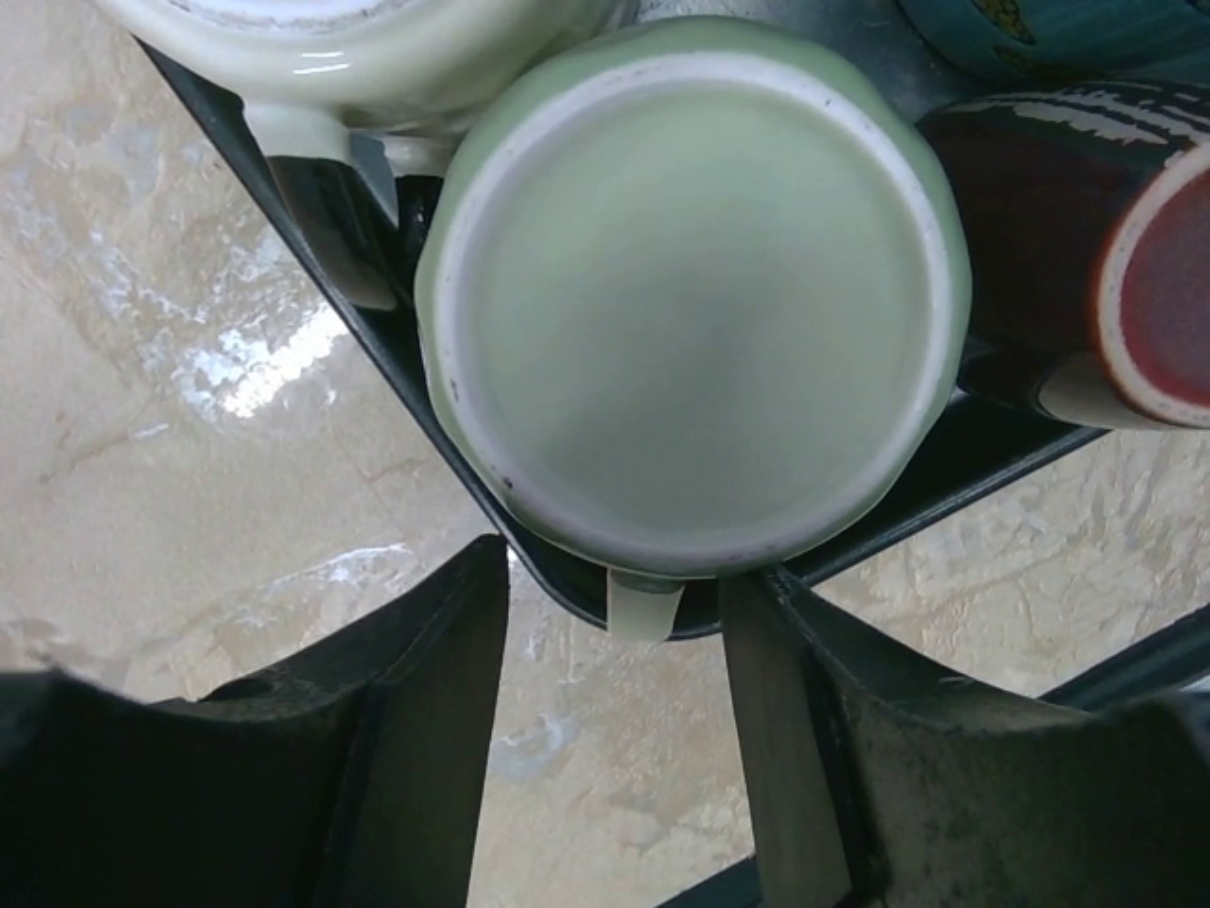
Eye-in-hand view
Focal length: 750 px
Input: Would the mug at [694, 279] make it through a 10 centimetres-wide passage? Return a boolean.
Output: true
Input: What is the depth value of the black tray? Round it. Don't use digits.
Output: eighteen centimetres
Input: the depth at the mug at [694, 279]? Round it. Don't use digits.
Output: ten centimetres
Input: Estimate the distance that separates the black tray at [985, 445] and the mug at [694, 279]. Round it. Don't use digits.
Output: twelve centimetres
